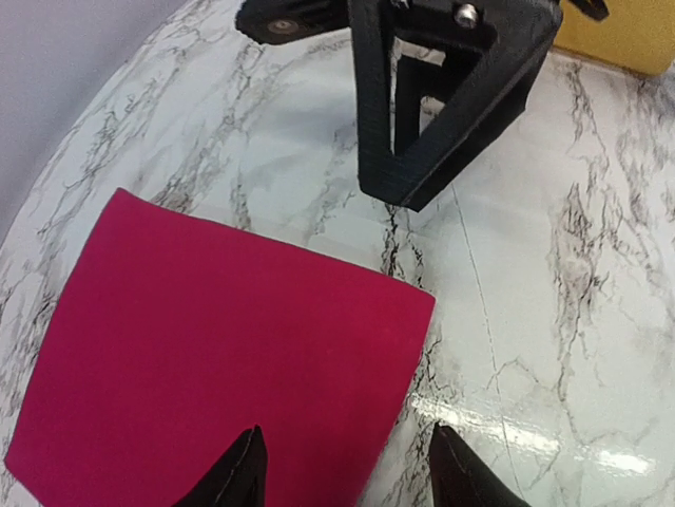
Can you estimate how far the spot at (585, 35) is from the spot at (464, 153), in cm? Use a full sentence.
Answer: The distance of the spot at (464, 153) from the spot at (585, 35) is about 21.5 centimetres.
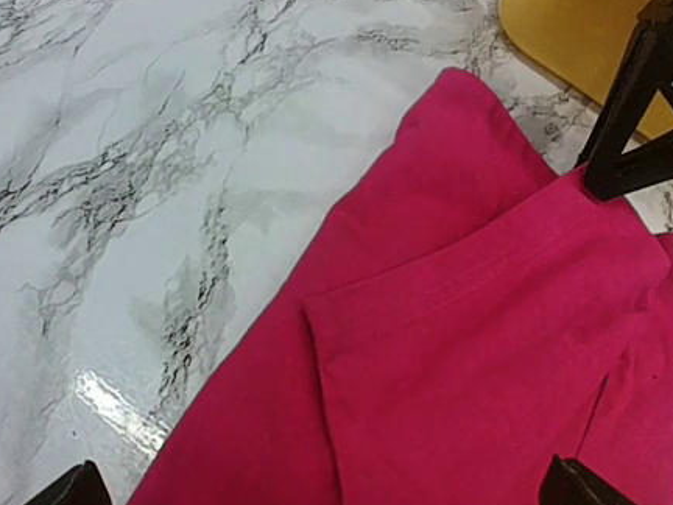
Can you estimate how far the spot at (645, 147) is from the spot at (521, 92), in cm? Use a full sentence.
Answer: The distance of the spot at (521, 92) from the spot at (645, 147) is about 11.8 centimetres.
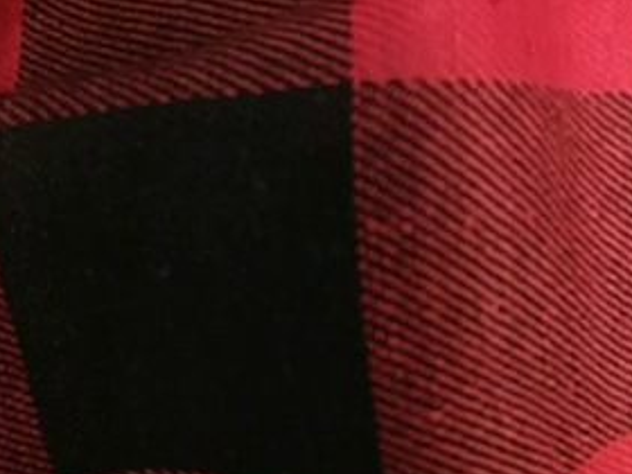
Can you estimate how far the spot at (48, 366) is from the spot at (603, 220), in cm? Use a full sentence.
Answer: The distance of the spot at (603, 220) from the spot at (48, 366) is about 6.0 centimetres.
